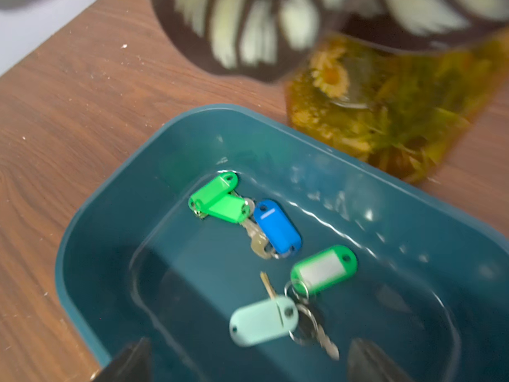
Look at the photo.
> whats the distance to the blue tag at <273, 222> from the gripper fingers
Tell me briefly.
That's about 0.131 meters.
